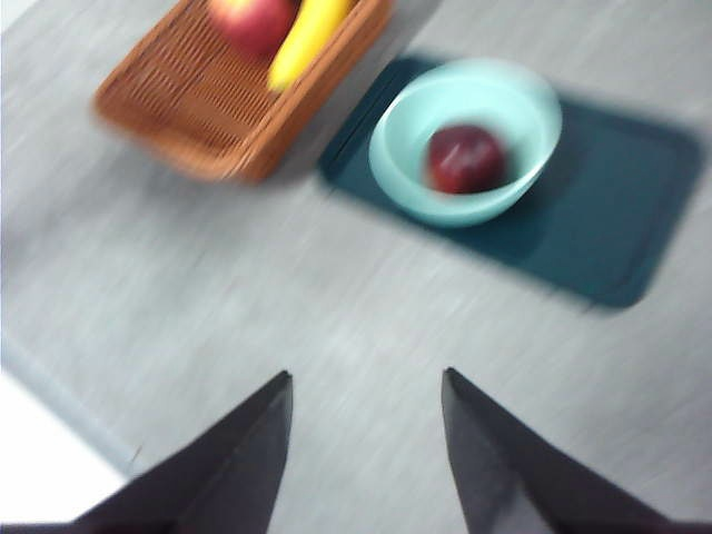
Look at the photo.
- Work out how far left or right the bowl seen at column 445, row 98 is from the claw. (in centimeters) Roughly is fine.
- right by 6 cm
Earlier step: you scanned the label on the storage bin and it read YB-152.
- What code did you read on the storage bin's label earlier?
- The code on the storage bin's label was YB-152.
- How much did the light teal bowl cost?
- I can't tell the bowl's price from the photo.
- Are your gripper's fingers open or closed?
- Open
- Which direction, up or down in its own view, must the hand go to point right at the bowl seen at column 445, row 98?
- up
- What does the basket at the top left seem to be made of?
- It seems to be made of woven wicker or a wicker-like plastic.
